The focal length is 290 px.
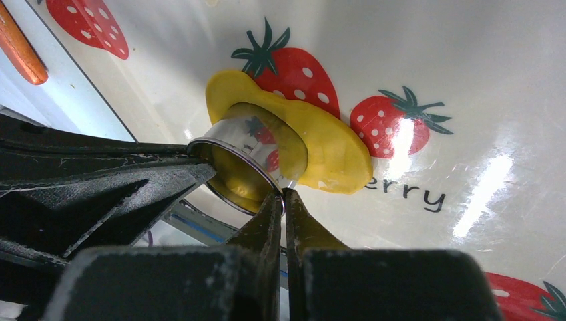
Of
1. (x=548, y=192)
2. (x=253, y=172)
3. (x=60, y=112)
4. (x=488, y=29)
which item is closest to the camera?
(x=488, y=29)

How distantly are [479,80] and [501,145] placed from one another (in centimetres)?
2.7

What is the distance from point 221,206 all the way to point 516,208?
233mm

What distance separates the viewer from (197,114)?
189 millimetres

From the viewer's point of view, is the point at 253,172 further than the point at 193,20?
Yes

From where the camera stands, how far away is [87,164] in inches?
4.90

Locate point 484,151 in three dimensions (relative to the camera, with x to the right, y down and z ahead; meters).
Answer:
(0.073, -0.004, 0.104)

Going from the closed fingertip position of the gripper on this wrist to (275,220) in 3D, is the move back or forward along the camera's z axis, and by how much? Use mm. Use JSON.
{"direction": "back", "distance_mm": 48}

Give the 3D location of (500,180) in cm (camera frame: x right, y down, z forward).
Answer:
(8.3, 0.7, 11.0)

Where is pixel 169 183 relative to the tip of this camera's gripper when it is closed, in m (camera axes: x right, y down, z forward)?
(-0.060, -0.006, 0.000)

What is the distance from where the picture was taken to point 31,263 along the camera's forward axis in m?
0.126

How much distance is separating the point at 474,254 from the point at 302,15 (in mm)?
144

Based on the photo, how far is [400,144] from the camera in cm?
12.2

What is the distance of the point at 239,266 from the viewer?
0.033 metres

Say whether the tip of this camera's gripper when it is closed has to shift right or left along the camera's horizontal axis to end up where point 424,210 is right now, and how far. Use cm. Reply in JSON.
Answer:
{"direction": "right", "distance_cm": 7.0}

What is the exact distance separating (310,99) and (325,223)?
4.22 inches

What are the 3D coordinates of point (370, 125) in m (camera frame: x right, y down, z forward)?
(0.037, -0.016, 0.123)

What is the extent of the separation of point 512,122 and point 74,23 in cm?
23.3

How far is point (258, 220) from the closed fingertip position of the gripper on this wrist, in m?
0.050

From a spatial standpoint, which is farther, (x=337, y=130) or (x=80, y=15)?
(x=80, y=15)

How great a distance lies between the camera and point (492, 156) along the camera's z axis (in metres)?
0.104

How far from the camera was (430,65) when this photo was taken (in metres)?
0.093

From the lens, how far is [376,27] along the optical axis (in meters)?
0.093

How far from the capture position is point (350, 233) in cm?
19.8

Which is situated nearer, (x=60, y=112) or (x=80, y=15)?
(x=80, y=15)

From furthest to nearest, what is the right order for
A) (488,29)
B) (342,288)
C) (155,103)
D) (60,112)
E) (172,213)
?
(172,213) → (60,112) → (155,103) → (488,29) → (342,288)

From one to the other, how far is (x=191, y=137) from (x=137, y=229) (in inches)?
3.22
